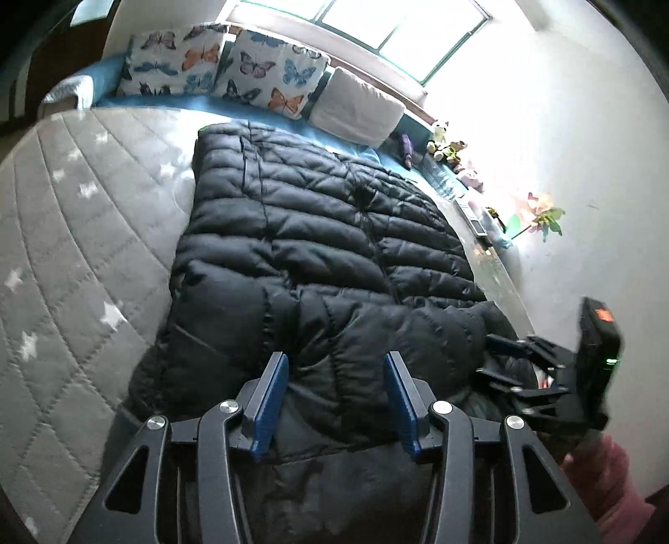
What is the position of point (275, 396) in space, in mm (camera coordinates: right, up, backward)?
(-23, -42, -95)

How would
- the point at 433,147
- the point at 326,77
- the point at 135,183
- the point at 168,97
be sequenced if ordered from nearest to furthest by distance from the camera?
the point at 135,183 → the point at 168,97 → the point at 326,77 → the point at 433,147

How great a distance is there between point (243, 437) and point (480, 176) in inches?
99.35

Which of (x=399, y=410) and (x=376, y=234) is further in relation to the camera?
(x=376, y=234)

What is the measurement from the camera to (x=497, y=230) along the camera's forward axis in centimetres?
152.7

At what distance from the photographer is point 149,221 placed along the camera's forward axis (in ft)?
0.766

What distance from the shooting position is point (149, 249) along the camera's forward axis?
219 millimetres

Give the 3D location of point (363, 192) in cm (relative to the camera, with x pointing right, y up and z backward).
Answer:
(4.7, 15.2, -38.4)

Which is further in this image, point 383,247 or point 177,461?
point 383,247

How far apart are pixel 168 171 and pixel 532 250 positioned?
2173 millimetres

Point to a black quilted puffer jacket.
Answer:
(318, 251)

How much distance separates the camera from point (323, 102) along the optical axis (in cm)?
147.9

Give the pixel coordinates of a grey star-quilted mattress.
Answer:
(75, 268)

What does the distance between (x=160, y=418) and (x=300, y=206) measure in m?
0.261

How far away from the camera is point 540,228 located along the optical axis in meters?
1.294

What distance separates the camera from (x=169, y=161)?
0.952ft

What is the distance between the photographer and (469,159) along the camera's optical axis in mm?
1990

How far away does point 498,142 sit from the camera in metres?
1.690

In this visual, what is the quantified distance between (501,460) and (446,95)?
3.233 metres

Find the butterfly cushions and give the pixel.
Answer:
(234, 67)
